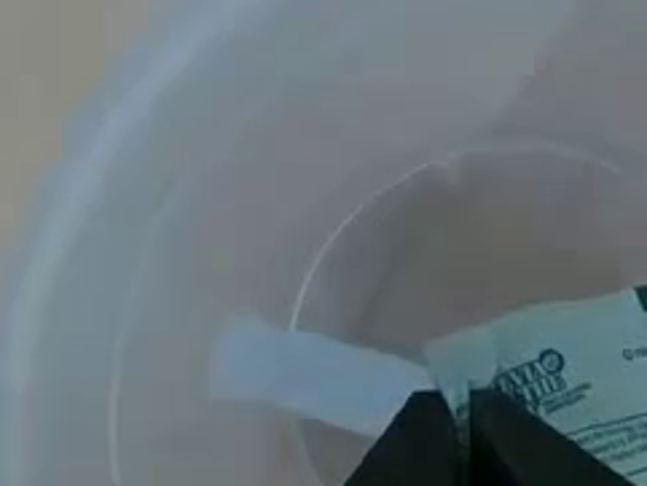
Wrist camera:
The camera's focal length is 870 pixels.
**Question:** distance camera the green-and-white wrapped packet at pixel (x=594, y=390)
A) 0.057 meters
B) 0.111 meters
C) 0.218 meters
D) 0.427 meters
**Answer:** B

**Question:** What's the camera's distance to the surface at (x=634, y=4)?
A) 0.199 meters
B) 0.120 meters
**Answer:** B

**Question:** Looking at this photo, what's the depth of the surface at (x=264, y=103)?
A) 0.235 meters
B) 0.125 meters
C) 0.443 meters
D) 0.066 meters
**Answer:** B

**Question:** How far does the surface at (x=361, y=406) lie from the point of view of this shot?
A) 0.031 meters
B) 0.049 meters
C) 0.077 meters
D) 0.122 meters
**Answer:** D

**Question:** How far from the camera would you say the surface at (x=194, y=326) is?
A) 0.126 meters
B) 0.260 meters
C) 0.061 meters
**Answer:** A

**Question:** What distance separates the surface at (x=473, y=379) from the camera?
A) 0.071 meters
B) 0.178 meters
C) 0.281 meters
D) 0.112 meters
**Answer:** D

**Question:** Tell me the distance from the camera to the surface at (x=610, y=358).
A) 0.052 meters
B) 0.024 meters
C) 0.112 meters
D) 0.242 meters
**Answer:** C

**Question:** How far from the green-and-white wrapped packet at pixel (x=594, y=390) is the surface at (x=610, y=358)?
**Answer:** 0.005 meters

